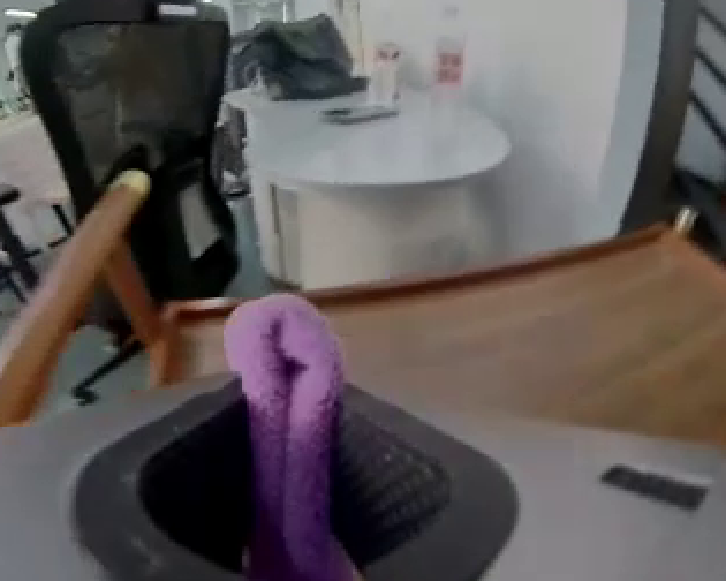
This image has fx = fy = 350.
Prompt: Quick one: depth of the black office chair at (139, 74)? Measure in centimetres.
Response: Roughly 42.2 centimetres from the viewpoint.

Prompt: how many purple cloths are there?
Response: There is one purple cloth.

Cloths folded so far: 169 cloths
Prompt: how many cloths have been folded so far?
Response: 169 cloths have been folded so far.

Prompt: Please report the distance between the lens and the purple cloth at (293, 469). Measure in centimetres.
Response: Depth: 9.2 centimetres.

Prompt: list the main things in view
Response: purple cloth, dark container, chairs, round-ended table, drinks

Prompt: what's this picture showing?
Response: A purple cloth is held up over a dark container on a grey surface, with chairs and a white table behind it.

